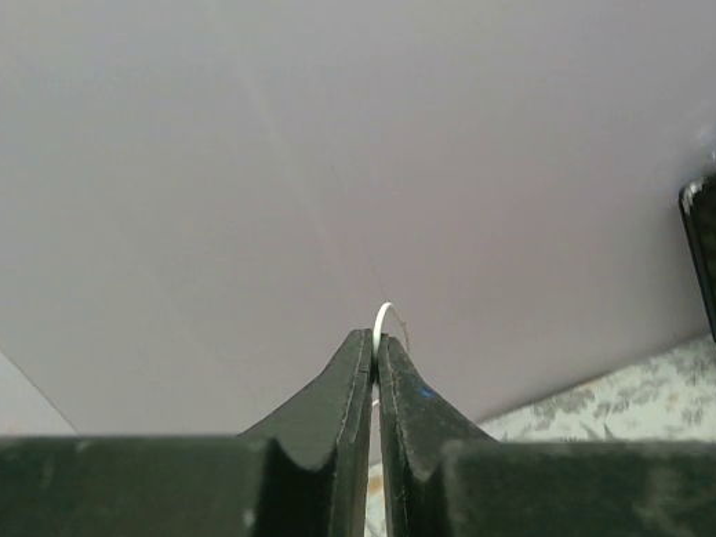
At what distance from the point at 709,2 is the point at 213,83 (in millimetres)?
483

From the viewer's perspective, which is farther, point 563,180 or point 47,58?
point 563,180

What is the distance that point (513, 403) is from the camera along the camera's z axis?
2.328 feet

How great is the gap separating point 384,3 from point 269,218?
23.3 cm

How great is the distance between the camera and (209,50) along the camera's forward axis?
1.620ft

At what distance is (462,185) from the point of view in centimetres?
57.0

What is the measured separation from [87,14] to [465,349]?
0.520m

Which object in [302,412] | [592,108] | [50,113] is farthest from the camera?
[592,108]

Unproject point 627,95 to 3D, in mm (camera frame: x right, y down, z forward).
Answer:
(275, -177, 543)

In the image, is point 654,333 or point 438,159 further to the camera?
point 654,333

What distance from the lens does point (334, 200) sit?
0.565 m

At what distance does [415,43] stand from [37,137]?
0.362 meters

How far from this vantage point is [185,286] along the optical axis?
0.595 meters

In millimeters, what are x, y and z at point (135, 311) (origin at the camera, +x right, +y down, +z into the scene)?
(-244, 47, 603)

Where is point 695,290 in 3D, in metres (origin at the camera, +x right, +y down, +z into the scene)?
(0.423, 0.027, 0.653)

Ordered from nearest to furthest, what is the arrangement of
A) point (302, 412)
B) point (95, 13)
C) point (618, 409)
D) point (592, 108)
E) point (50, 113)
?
point (302, 412) → point (95, 13) → point (50, 113) → point (592, 108) → point (618, 409)

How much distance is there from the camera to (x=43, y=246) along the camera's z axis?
56.0cm

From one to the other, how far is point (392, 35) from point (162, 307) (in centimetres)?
37.1

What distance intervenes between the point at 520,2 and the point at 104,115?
0.400m

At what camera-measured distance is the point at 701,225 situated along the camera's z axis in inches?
22.19

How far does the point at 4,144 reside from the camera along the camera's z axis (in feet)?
1.686

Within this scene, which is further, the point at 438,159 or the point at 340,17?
the point at 438,159

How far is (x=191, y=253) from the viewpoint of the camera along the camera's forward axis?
1.897 feet
